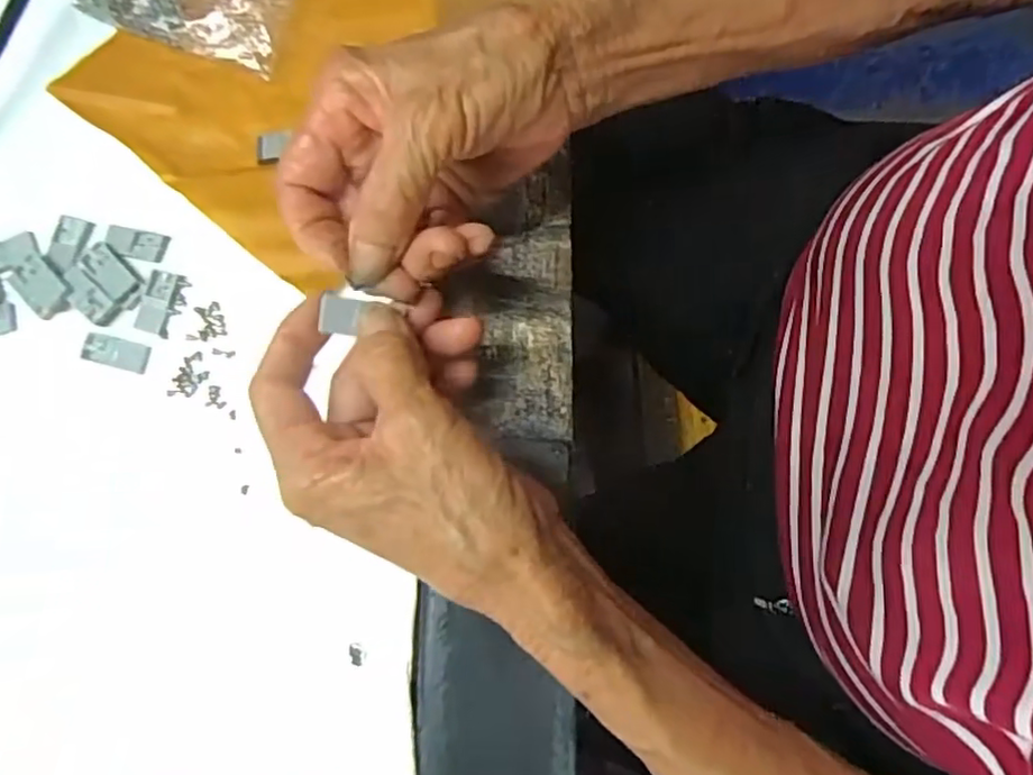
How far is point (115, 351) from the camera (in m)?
0.30
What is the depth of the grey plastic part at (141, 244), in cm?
31.7
